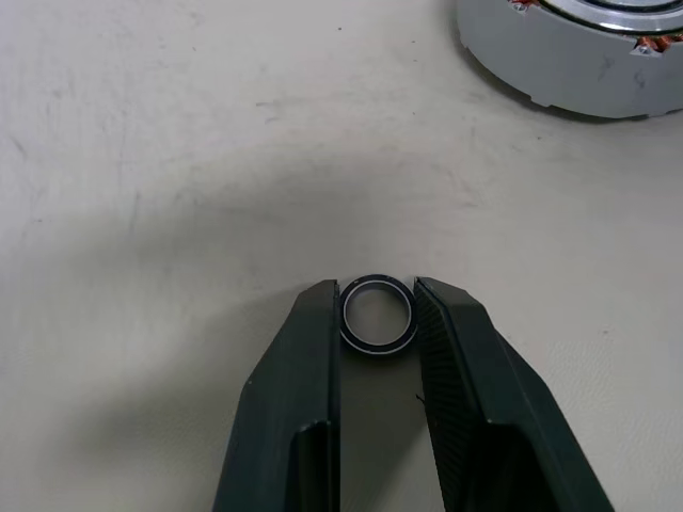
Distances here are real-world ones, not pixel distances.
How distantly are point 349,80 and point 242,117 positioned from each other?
37 mm

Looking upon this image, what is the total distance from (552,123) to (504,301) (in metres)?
0.06

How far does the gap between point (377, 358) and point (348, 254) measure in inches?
1.09

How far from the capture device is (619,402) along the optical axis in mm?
91

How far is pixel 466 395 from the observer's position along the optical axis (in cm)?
6.3

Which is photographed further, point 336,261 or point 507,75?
point 507,75

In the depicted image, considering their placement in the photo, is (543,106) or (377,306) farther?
(543,106)

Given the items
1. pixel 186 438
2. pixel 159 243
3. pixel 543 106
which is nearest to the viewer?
pixel 186 438

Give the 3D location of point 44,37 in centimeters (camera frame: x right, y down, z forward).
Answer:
(-10.7, -7.8, 14.9)

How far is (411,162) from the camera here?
0.12m

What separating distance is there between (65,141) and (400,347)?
116 millimetres

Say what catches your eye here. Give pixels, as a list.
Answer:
- small black ring (377,317)

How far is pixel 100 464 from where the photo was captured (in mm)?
86

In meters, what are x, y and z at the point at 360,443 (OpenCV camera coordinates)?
(0.004, 0.039, 0.086)

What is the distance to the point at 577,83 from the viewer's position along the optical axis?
11.7 cm

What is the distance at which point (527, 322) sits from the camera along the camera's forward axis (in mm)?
99

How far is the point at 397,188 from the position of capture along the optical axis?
4.62 inches

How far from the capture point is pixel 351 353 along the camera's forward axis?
9.6 centimetres
